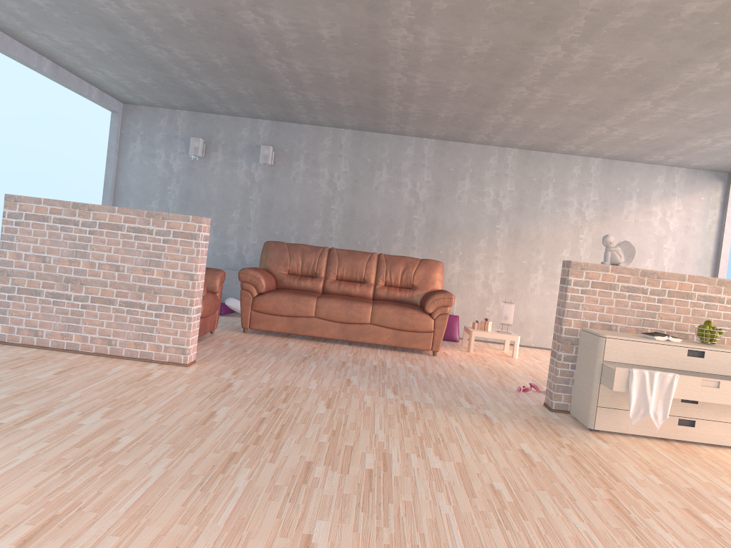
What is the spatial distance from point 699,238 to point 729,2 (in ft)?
17.2

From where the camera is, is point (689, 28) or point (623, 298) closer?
point (689, 28)

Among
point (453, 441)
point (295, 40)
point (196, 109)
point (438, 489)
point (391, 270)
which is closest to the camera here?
point (438, 489)

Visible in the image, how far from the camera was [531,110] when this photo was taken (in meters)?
6.02

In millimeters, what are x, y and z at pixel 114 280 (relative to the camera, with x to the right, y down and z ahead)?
(-1763, 48, 4448)

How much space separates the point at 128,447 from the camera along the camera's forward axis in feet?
8.85

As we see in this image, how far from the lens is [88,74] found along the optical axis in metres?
6.67

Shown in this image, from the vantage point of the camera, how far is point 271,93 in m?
6.57

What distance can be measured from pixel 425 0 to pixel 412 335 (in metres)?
3.40

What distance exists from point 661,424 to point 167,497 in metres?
3.06

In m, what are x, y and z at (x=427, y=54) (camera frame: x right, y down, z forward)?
(0.46, -1.64, 4.73)

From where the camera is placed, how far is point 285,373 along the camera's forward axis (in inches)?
182

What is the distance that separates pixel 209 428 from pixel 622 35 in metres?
3.36

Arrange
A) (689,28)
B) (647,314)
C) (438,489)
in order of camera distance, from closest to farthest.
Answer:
(438,489)
(689,28)
(647,314)

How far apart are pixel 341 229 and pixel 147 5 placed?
4.06 m

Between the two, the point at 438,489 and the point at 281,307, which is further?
the point at 281,307

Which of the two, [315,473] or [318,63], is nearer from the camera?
[315,473]

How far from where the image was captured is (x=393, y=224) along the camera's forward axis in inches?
316

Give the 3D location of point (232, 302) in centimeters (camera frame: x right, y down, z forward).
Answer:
(-158, 34, 757)

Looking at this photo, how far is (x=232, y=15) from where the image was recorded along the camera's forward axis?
4.40 metres

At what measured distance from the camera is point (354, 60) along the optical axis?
5105 mm

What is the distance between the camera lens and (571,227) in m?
7.98

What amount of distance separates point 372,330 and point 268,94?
2679mm
